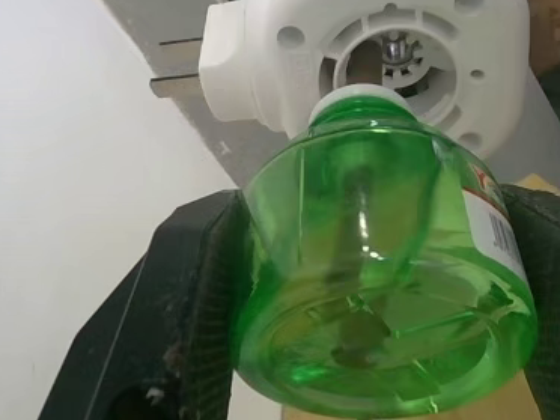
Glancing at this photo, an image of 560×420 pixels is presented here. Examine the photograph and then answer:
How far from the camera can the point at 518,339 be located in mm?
80

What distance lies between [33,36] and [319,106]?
490 mm

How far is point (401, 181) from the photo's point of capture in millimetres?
81

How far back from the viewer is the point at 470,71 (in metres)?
0.12

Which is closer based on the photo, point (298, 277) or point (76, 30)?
point (298, 277)

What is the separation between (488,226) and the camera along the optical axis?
3.05 inches

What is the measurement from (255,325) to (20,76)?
1.509 feet

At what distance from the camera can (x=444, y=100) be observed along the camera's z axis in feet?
0.41

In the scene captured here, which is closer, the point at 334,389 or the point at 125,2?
the point at 334,389

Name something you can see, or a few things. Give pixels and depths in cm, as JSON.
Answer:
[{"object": "green liquid bottle", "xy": [375, 252], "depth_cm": 7.3}]

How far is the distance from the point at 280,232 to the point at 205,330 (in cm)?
1.7

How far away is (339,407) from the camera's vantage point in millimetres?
92

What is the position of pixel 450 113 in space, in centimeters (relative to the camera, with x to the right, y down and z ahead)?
(3.7, -2.1, 12.5)

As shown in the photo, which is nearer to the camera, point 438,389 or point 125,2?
point 438,389

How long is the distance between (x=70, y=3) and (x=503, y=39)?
0.60 metres

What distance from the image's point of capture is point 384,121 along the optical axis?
0.298 ft

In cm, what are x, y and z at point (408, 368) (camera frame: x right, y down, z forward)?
(1.9, 2.3, 8.7)

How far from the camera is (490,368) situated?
0.277ft
